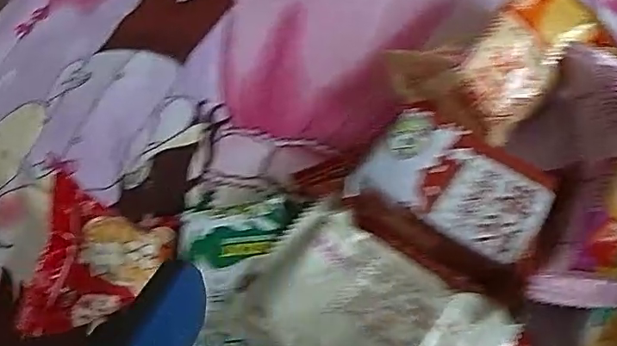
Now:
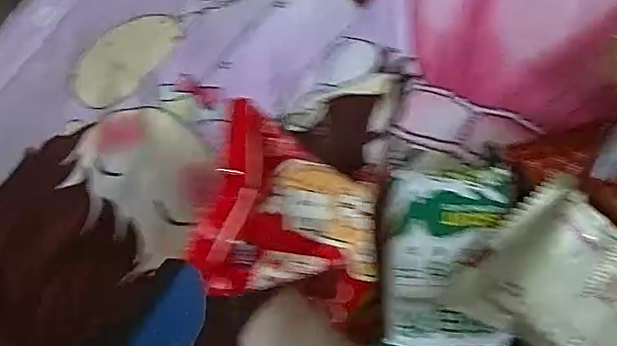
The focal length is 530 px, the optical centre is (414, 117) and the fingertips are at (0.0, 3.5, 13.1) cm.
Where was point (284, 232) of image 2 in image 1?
[91, 278]
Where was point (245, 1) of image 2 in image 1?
[93, 78]
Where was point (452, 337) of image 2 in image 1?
out of view
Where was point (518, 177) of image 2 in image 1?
[295, 204]
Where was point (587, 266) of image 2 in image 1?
[335, 283]
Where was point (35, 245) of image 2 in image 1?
out of view
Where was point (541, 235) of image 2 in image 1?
[293, 258]
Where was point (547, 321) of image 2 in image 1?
[290, 338]
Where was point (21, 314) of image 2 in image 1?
out of view
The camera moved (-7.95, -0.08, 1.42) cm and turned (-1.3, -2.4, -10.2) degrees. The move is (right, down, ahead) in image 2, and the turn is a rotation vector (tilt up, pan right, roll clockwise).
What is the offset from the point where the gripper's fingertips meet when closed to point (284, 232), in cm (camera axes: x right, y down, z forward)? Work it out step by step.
Match in image 1: (91, 278)
Lens distortion: too large to triangulate
Depth by eye ≈ 15.1 cm
Right of the camera ≈ -3.9 cm
Down from the camera ≈ 3.4 cm
Offset = (right, down, depth) - fingertips = (-3.9, 3.4, 15.1) - (0.0, 3.5, 13.1) = (-3.9, -0.1, 2.0) cm
Between the fingers? no
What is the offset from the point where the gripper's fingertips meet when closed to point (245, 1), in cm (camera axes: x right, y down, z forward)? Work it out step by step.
Match in image 1: (93, 78)
Lens distortion: too large to triangulate
Depth by eye ≈ 26.0 cm
Right of the camera ≈ -8.8 cm
Down from the camera ≈ -6.0 cm
Offset = (right, down, depth) - fingertips = (-8.8, -6.0, 26.0) - (0.0, 3.5, 13.1) = (-8.8, -9.5, 12.9) cm
Between the fingers? no
